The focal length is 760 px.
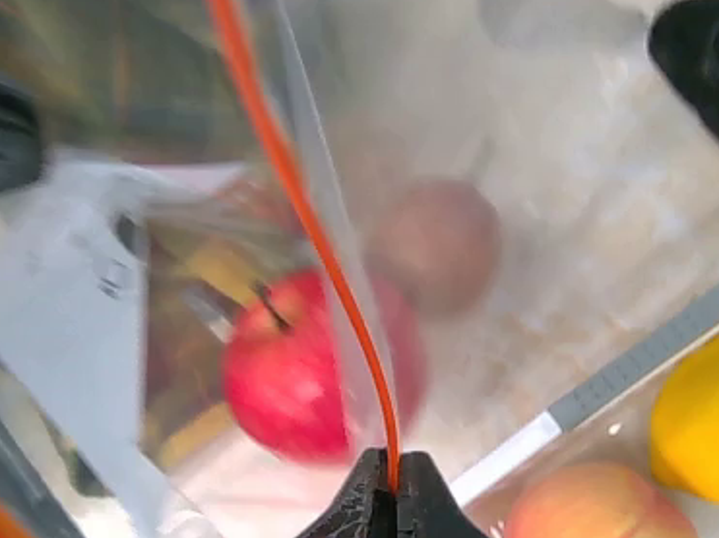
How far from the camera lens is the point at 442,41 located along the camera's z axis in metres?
0.41

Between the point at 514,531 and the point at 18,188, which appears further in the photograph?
the point at 514,531

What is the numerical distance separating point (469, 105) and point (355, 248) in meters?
0.10

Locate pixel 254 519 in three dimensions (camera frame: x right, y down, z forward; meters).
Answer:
(-0.058, 0.139, 0.413)

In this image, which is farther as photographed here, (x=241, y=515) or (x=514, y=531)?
(x=241, y=515)

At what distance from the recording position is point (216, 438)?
16.80 inches

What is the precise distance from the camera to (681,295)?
35.2 centimetres

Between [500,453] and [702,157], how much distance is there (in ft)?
0.59

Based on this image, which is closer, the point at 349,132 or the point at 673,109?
the point at 673,109

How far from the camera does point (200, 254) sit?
40.3cm

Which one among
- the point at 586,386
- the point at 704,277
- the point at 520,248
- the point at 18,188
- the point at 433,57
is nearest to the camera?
the point at 18,188

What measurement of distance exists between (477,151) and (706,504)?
207 mm

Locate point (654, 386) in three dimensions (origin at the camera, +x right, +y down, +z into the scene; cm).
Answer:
(13.7, 5.4, 34.1)

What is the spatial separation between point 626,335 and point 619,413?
0.124 ft

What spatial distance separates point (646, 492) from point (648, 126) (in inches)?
7.06

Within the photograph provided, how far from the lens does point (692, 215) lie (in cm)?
35.6

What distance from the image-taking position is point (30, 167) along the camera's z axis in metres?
0.14

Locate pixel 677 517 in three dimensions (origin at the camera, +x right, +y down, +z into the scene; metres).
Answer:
(0.128, 0.100, 0.289)

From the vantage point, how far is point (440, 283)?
0.40 metres

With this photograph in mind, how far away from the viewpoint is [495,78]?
15.80 inches

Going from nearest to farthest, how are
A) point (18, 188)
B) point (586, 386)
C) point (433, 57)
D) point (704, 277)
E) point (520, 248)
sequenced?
point (18, 188), point (586, 386), point (704, 277), point (520, 248), point (433, 57)

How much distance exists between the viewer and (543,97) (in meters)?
0.39
